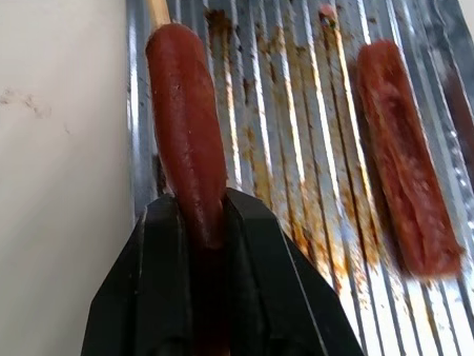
From where this photo was taken, how far away is the sausage at (430, 248)? Reply in plain English.

The camera is separated from the sausage at (430, 248) by 0.146 m.

How far does the sausage at (430, 248) extend at its longest? Reply in plain English.

The length of the sausage at (430, 248) is about 0.094 m.

